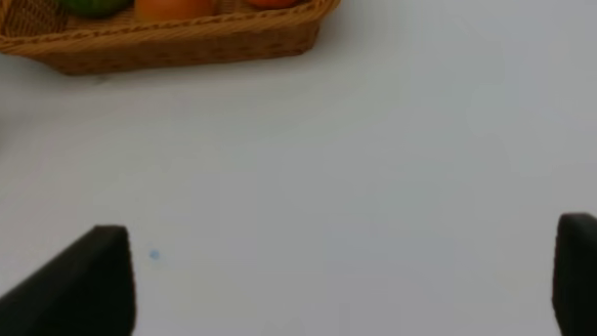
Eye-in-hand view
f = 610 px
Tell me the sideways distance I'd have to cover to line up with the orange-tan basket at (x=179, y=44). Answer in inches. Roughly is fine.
Left: 5 inches
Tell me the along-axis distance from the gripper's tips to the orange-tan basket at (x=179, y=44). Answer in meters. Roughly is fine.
0.41 meters
